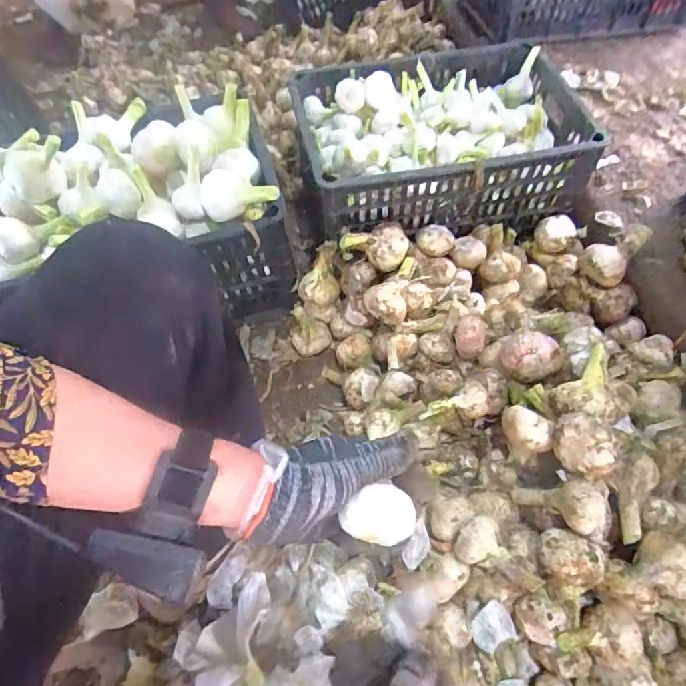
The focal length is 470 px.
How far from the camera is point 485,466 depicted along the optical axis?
0.564 m

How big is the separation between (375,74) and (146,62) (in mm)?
801

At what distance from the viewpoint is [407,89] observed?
32.52 inches

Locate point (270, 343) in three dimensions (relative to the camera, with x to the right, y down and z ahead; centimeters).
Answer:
(-11.7, 0.1, 76.0)

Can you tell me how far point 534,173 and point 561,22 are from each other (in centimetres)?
54.0

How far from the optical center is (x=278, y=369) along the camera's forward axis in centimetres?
74.3

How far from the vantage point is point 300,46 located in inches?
46.28

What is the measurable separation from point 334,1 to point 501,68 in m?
0.734

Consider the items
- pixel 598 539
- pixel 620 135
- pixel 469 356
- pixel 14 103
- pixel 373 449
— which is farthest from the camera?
pixel 14 103

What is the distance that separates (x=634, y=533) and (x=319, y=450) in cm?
37.7

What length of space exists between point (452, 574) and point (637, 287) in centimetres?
53.1

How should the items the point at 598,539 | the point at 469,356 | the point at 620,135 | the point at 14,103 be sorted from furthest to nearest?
1. the point at 14,103
2. the point at 620,135
3. the point at 469,356
4. the point at 598,539

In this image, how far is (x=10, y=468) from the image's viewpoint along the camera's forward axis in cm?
25.9

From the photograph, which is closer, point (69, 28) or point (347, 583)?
point (347, 583)

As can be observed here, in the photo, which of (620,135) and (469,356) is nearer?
(469,356)

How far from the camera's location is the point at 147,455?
0.284m

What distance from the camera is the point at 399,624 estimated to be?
1.057ft

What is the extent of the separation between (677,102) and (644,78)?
0.263ft

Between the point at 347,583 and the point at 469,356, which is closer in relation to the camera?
the point at 347,583

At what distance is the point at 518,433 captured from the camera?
53.0cm

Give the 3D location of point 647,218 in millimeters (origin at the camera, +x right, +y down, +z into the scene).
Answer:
(491, -201, 761)

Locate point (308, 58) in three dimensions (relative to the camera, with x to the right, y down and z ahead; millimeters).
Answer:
(-85, -705, 1168)

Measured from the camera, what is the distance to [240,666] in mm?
493
